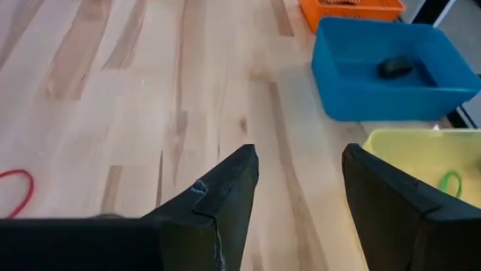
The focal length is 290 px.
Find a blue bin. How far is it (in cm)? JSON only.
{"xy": [420, 95], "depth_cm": 31.6}
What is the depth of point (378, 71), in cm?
41.8
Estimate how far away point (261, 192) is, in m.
0.271
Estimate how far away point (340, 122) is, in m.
0.346
